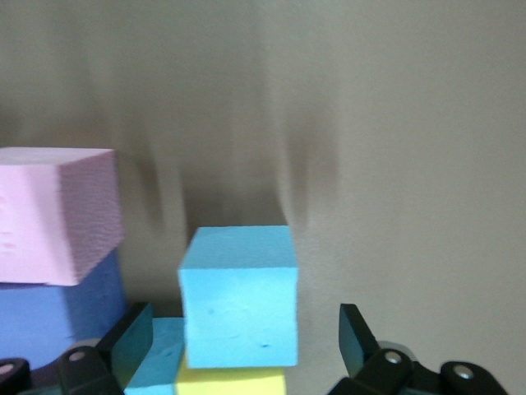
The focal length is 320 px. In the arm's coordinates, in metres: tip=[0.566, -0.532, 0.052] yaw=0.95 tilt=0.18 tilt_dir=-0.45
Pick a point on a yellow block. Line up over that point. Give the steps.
Yellow block: pixel (255, 380)
Spot straight below the gripper: (245, 321)
Error right in the picture ≈ 0.004 m
Error up in the picture ≈ -0.030 m
Picture right, in the arm's axes = (cos(yaw), sin(yaw)) = (cos(0.95), sin(0.95)) = (0.582, 0.813)
Picture up, in the arm's axes = (-sin(yaw), cos(yaw)) = (-0.813, 0.582)
Move = error right × picture right + error up × picture up = 0.004 × (0.582, 0.813) + (-0.030) × (-0.813, 0.582) = (0.027, -0.014) m
New position = tip + move = (0.566, -0.532) + (0.027, -0.014) = (0.593, -0.546) m
Length of the move = √(0.027² + (-0.014)²) = 0.030 m
Lined up before moving (within 0.02 m)? 0.030 ≥ 0.02, so no
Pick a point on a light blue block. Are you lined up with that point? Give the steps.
Light blue block: pixel (156, 374)
Spot straight below the gripper: (245, 321)
Error right in the picture ≈ -0.052 m
Error up in the picture ≈ -0.036 m
Picture right, in the arm's axes = (cos(yaw), sin(yaw)) = (cos(0.95), sin(0.95)) = (0.582, 0.813)
Picture up, in the arm's axes = (-sin(yaw), cos(yaw)) = (-0.813, 0.582)
Move = error right × picture right + error up × picture up = -0.052 × (0.582, 0.813) + (-0.036) × (-0.813, 0.582) = (-0.001, -0.063) m
New position = tip + move = (0.566, -0.532) + (-0.001, -0.063) = (0.565, -0.595) m
Length of the move = √((-0.001)² + (-0.063)²) = 0.063 m
Lined up (within 0.02 m)? 0.063 ≥ 0.02, so no
